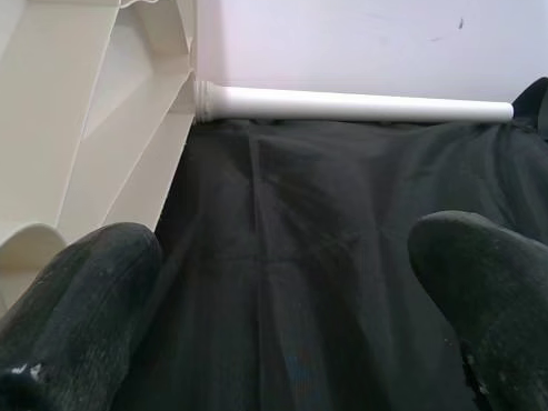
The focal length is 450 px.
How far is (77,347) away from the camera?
0.061 metres

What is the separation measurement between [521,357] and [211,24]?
1.833ft

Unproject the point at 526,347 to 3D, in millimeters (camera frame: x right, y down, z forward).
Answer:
(36, 20, 68)

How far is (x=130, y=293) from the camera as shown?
7.9cm

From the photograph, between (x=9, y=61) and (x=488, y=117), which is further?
(x=488, y=117)

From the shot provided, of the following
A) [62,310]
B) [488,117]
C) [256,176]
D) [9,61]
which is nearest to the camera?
[62,310]

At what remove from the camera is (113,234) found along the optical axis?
0.084 meters

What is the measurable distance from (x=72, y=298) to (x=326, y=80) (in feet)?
1.862

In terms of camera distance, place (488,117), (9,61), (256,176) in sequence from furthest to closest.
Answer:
(488,117) > (256,176) > (9,61)

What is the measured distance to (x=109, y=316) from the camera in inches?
2.77

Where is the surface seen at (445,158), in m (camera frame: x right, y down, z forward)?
(0.155, -0.043, 0.416)

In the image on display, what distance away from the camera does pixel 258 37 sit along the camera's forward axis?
566mm

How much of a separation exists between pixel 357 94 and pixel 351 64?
0.059 meters

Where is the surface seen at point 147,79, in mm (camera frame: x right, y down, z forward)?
(-102, -101, 351)

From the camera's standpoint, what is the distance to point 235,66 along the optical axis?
0.575 meters

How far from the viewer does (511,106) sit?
55.9 cm

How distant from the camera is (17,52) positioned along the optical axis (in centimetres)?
14.6

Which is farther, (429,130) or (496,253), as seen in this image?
(429,130)

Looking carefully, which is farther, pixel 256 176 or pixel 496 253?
pixel 256 176

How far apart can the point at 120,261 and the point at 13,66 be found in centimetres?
10.2

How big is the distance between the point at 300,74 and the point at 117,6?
44.2 cm

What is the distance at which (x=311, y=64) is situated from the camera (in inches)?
23.06

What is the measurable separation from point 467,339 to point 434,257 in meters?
0.018
